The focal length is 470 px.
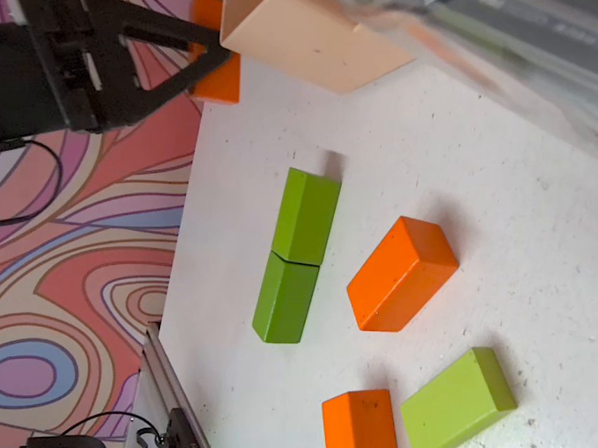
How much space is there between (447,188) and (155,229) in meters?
0.569

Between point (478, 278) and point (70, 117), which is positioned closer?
point (478, 278)

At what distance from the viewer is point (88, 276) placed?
2.427 ft

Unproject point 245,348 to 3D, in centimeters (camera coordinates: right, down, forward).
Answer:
(-4.5, 11.2, 46.2)

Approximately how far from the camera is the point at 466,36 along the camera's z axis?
87mm

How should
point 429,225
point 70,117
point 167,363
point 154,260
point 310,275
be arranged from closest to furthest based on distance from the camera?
point 429,225, point 70,117, point 310,275, point 167,363, point 154,260

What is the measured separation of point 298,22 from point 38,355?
0.636m

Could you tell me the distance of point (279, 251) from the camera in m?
0.360

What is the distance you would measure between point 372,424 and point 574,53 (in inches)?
8.61

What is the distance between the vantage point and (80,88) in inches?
12.15

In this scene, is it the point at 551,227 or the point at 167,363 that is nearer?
the point at 551,227

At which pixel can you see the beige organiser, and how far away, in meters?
(294,35), 0.293 meters

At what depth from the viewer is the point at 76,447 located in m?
0.482

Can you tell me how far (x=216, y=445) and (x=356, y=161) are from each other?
1.035 ft

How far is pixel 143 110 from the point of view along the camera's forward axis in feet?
1.034

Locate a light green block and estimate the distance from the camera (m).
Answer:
(458, 404), 0.202 m

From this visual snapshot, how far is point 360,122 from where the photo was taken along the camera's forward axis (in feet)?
1.133

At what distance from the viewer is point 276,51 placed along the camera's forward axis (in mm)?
316

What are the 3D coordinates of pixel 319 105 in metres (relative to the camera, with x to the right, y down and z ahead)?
(0.022, -0.090, 0.404)
